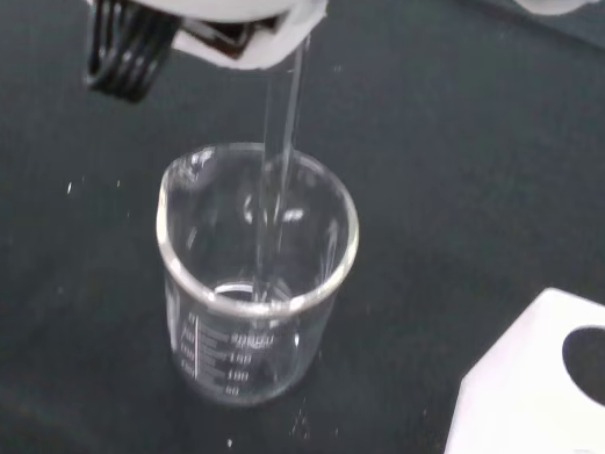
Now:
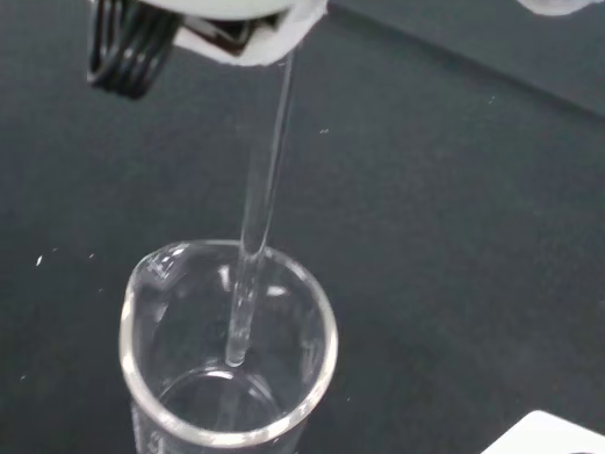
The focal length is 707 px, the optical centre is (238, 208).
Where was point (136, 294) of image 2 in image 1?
[169, 195]
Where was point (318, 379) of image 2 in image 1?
[340, 264]
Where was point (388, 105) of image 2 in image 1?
[401, 41]
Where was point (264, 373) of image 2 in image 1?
[288, 280]
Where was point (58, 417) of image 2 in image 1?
[97, 325]
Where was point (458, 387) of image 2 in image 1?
[471, 296]
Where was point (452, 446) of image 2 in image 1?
[466, 348]
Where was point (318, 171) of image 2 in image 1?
[335, 104]
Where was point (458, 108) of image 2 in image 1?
[469, 44]
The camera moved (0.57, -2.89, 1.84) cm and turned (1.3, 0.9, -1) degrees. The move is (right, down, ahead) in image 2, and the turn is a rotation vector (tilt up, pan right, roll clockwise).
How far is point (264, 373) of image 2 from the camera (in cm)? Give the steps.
Same point in image 1: (288, 280)
Lens distortion: small
Without the rotation = (288, 280) rotated by (-1.3, -0.9, 1) degrees = (276, 297)
Shift in y = 297 − 373 = -76 px
Pixels from centre = 297 − 208 = 89 px
Depth = (focal length × move down − pixels from centre × move ahead) ÷ shift = (707 × (-2.89) − 89 × 1.84) ÷ (-76) = (-2043.23 − 163.76) ÷ (-76) = -2206.99 ÷ (-76) = 29.0 cm
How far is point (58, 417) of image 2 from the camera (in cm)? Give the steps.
Same point in image 1: (97, 325)
Lens distortion: small
Without the rotation = (97, 325) rotated by (-1.3, -0.9, 1) degrees = (83, 339)
Shift in y = 339 − 417 = -78 px
Pixels from centre = 339 − 208 = 131 px
Depth = (focal length × move down − pixels from centre × move ahead) ÷ shift = (707 × (-2.89) − 131 × 1.84) ÷ (-78) = (-2043.23 − 241.04) ÷ (-78) = -2284.27 ÷ (-78) = 29.3 cm
